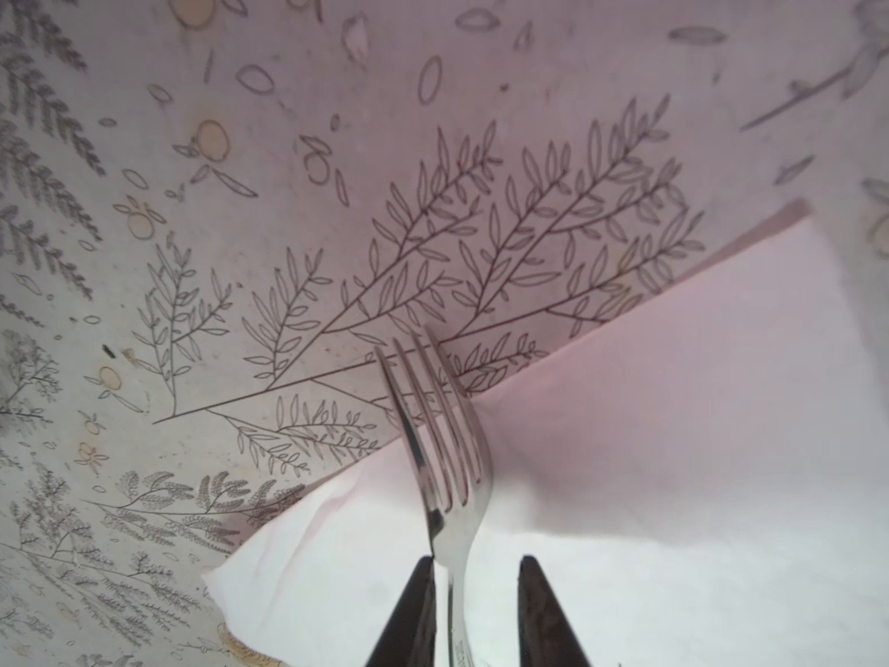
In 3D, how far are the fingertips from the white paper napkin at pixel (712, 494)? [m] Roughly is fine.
0.06 metres
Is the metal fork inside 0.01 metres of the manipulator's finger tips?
No
